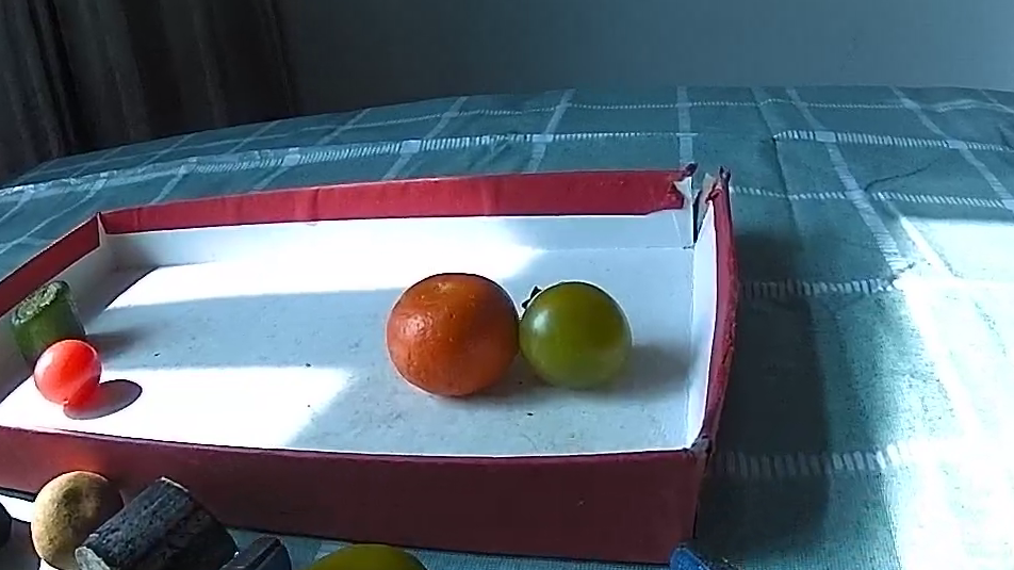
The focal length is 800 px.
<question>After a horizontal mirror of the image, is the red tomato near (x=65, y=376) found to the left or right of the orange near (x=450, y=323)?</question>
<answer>right</answer>
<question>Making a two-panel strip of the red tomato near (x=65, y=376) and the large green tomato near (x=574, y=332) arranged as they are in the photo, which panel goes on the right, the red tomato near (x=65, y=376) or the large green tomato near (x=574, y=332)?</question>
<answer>the large green tomato</answer>
